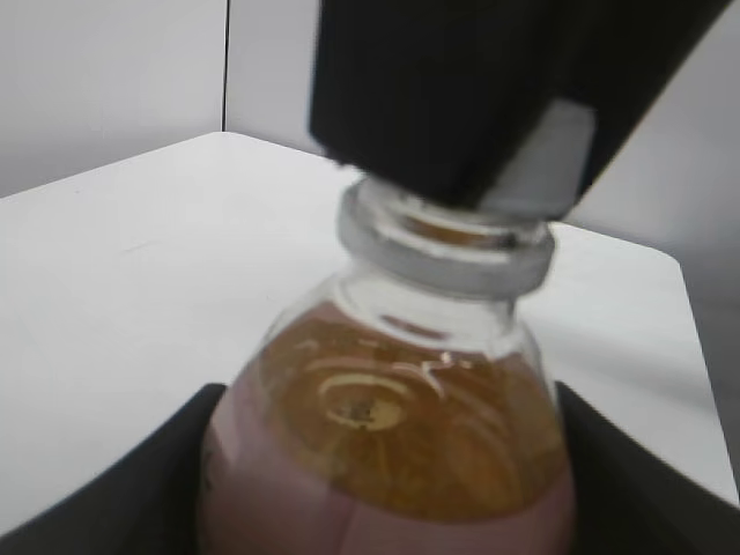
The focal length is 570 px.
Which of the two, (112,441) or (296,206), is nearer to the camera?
(112,441)

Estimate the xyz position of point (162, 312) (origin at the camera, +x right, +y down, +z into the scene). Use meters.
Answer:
(-0.128, 0.033, 0.352)

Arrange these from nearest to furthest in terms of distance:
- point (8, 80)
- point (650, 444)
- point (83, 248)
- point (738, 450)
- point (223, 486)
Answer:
1. point (223, 486)
2. point (650, 444)
3. point (83, 248)
4. point (8, 80)
5. point (738, 450)

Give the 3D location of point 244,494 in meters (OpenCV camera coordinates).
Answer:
(-0.020, 0.038, 0.093)

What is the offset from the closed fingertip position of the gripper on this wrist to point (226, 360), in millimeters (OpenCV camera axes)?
(-84, 22, 203)

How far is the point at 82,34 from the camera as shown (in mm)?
522

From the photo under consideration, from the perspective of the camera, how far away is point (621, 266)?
0.53m

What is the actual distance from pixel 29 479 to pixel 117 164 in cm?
37.2

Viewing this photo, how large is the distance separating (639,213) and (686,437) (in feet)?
1.02

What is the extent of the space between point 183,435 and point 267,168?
0.54m

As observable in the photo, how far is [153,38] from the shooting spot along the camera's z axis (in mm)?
583

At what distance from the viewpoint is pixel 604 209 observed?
23.52 inches

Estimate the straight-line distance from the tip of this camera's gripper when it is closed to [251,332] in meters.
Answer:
0.24

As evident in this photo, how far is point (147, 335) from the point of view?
330 millimetres

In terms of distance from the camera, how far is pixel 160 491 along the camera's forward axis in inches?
3.24

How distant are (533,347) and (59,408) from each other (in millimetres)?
281

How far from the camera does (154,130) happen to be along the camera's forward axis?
0.63 metres

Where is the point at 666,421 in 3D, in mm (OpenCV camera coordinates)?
(177, 97, 343)

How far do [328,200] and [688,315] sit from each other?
0.33 meters

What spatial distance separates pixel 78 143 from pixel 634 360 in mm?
529

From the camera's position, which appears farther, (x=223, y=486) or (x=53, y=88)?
(x=53, y=88)

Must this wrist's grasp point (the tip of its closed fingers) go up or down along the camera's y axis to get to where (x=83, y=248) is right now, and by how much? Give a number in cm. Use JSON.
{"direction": "up", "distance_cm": 4.3}

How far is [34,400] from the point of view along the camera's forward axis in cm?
27.2

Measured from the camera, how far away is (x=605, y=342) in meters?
0.41

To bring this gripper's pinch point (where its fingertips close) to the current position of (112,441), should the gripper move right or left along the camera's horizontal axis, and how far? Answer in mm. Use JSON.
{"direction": "left", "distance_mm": 119}

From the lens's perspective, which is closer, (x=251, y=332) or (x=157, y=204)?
(x=251, y=332)

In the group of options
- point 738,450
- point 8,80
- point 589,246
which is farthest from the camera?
point 738,450
